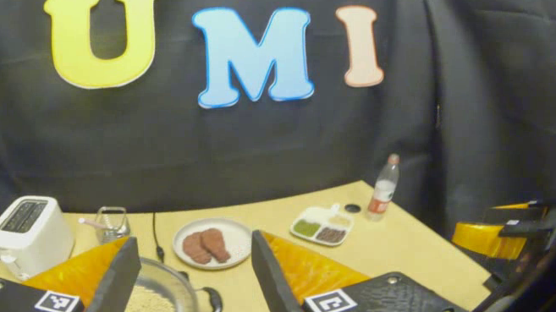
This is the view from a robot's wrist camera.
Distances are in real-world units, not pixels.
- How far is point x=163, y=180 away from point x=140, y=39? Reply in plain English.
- About 0.423 meters, straight-line.
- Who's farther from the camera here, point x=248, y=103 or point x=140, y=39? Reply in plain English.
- It's point x=248, y=103.
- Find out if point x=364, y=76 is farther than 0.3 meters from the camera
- Yes
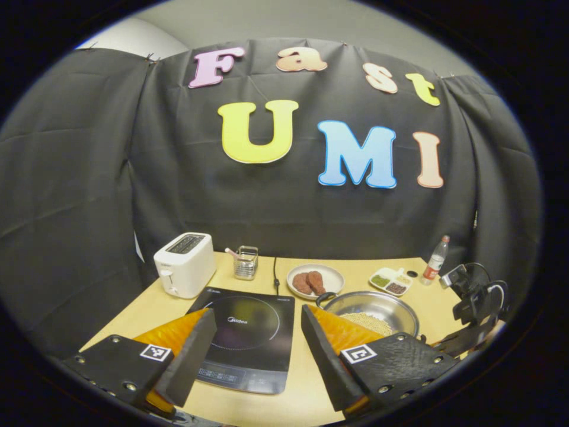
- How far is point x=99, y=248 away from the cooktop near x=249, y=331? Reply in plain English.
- About 0.742 meters, straight-line.
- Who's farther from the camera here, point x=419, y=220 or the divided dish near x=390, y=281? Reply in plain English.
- It's point x=419, y=220.
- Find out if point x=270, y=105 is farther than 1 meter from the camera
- No
